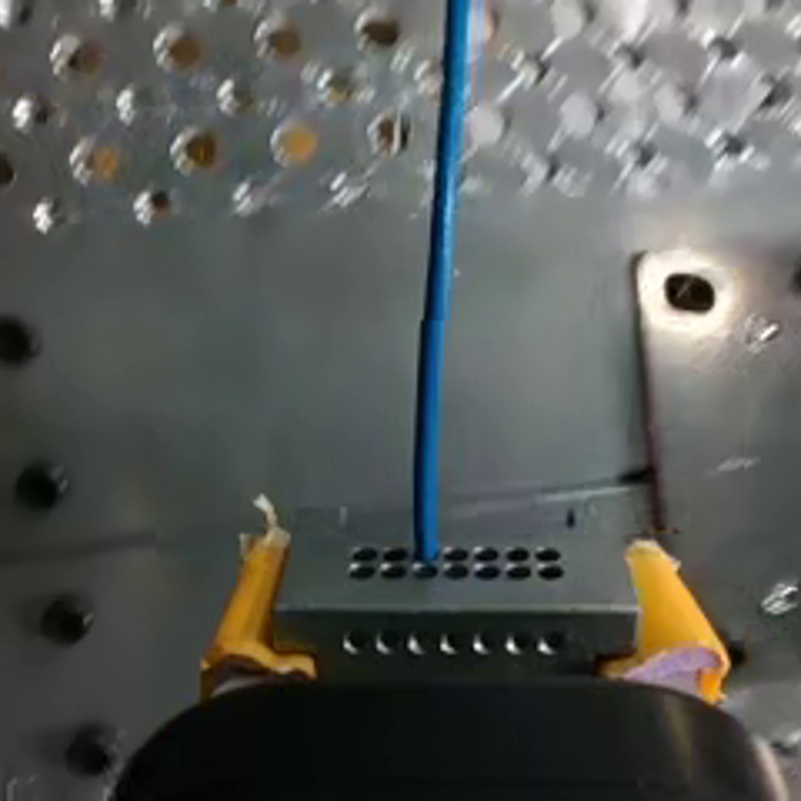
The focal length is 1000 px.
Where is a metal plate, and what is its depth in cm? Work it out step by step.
Pixel: (752, 342)
Edge pixels: (749, 242), (792, 674)
Span in the image = √((792 − 749)² + (674 − 242)²) = 434 px
Physical span ≈ 9.6 cm
Depth = focal length × physical span / span in the image = 1000 × 9.6 / 434 = 22.1 cm
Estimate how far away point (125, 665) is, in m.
0.22
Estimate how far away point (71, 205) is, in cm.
20.2
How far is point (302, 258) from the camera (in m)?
0.21
